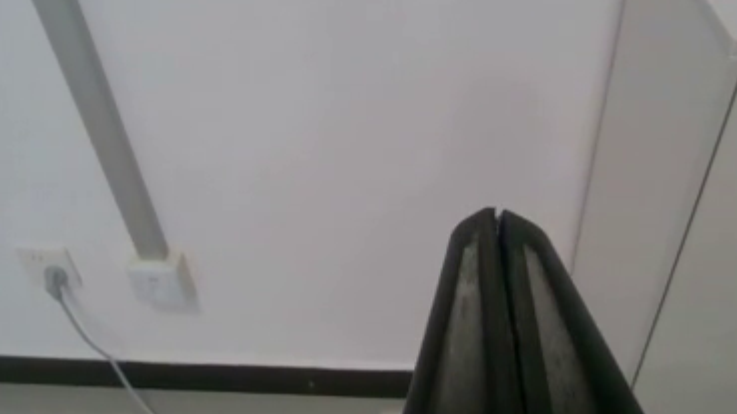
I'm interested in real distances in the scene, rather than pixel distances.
> Kindly provide the distance between point (19, 25) and point (169, 217).
29.3 centimeters
> How far does point (169, 217) lie from the point of view of this shot?
95.6 centimeters
> Please tell me the depth of point (243, 357) as seen from the camera.
114.6 centimeters
> I'd like to know the distance between point (343, 3) and point (23, 147).
47.8 centimeters
> Calculate the distance from point (243, 357) to point (19, 283).
36.6 centimeters
> Estimate depth: point (67, 11).
76.7 centimeters
